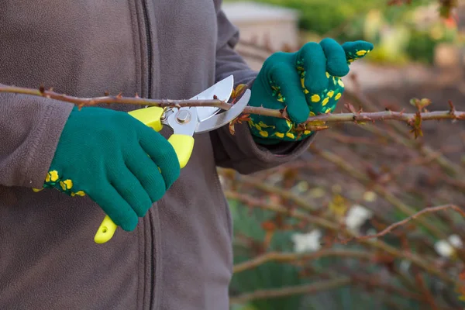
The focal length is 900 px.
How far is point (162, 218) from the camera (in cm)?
92.0
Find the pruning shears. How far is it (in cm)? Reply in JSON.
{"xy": [184, 129], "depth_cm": 84.9}
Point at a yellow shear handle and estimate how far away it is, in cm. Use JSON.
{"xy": [174, 141], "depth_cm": 83.6}
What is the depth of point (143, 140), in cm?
79.2
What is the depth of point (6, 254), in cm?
84.8
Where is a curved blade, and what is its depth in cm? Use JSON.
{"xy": [225, 115], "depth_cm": 85.1}
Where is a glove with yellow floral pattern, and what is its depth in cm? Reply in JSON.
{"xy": [113, 163], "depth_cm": 77.8}
